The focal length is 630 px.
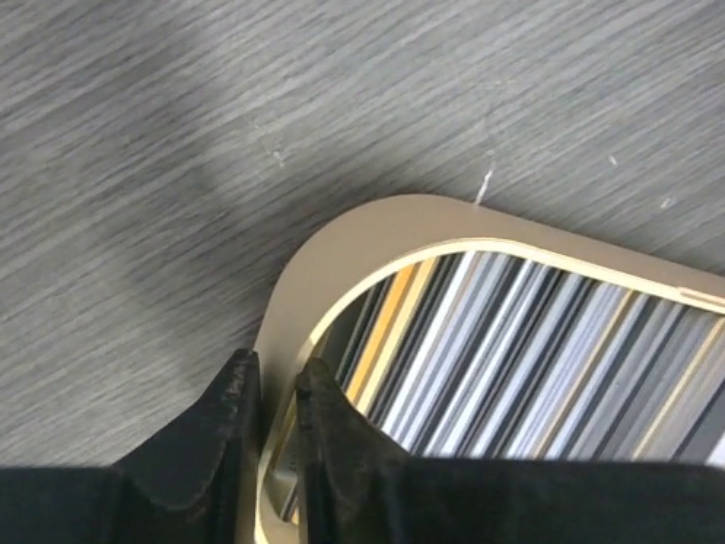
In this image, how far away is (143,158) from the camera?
144mm

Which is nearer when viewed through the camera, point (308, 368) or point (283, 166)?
point (308, 368)

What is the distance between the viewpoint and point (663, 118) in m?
0.184

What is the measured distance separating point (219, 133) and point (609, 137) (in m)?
0.106

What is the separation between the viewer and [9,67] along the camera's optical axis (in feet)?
0.419

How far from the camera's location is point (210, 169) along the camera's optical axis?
15.1cm

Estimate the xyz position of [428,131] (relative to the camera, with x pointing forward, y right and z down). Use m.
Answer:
(0.164, 0.016, -0.035)

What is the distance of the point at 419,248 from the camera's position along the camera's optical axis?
0.427 feet

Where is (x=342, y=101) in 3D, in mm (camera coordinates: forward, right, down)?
(154, -5, -41)

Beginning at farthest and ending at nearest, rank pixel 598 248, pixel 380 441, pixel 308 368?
pixel 598 248, pixel 308 368, pixel 380 441

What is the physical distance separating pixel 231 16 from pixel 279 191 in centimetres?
4.2

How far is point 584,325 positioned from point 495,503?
0.144 metres

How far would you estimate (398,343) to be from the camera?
15.6 centimetres

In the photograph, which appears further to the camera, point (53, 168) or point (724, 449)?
point (724, 449)

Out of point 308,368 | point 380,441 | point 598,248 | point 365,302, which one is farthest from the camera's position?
point 598,248

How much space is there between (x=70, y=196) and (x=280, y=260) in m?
0.055

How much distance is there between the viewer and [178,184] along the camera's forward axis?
0.149 meters

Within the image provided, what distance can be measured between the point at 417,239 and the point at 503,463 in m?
0.101

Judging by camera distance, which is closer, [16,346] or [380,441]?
[380,441]

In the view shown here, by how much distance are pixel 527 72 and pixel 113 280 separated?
0.385 feet

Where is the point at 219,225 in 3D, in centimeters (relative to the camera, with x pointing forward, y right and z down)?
(15.7, -3.6, -1.2)

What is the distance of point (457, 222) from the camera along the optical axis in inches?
5.73

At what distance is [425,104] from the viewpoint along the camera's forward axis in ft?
0.527
